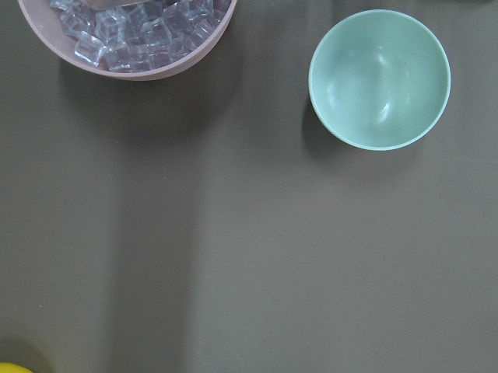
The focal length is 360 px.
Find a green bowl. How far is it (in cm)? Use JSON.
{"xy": [381, 77], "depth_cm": 39.3}
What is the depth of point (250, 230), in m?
0.402
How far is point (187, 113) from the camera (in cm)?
40.3
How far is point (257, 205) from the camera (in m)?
0.402
